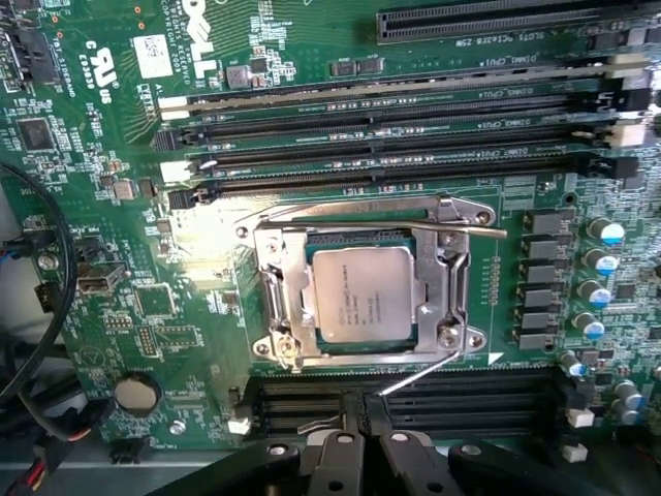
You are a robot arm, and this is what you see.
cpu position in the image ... (360, 297)
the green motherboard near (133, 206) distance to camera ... 17 centimeters
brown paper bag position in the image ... Brown paper bag not found
